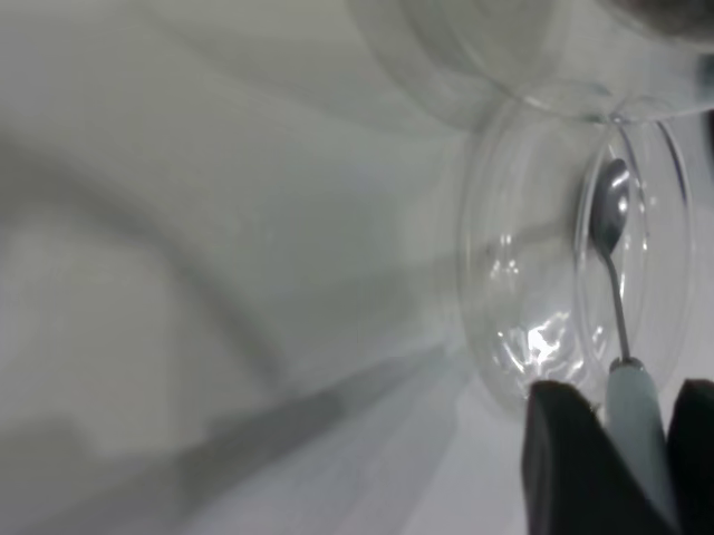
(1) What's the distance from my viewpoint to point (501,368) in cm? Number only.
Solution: 17.9
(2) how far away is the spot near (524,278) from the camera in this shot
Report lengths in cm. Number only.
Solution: 18.4
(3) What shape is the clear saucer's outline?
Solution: Round
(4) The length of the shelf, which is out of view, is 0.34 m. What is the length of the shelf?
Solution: The shelf is 0.34 m long.
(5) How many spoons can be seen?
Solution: There is one spoon.
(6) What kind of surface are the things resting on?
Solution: They are resting on a plain, pale white or grey surface.
